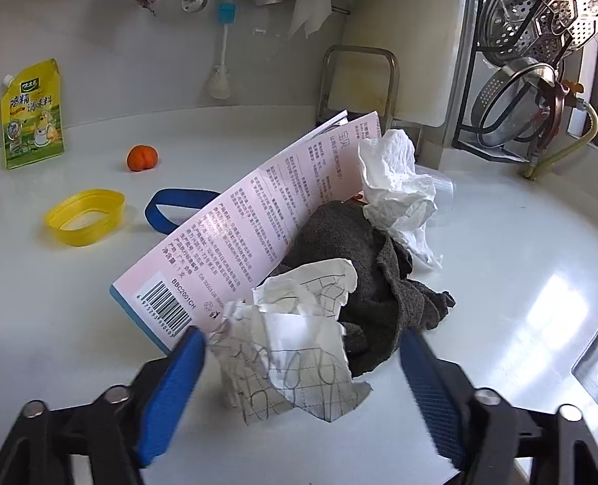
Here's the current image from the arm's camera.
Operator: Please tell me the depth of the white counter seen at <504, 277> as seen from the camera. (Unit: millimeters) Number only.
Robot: 233
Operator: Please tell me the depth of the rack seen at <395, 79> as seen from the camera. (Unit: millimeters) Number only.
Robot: 382
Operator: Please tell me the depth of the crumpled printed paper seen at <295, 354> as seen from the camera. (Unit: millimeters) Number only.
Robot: 101
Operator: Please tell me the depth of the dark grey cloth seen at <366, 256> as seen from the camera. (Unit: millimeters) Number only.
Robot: 167
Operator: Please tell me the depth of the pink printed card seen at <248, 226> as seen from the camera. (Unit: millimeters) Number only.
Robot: 163
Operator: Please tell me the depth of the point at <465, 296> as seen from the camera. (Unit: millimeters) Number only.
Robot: 207
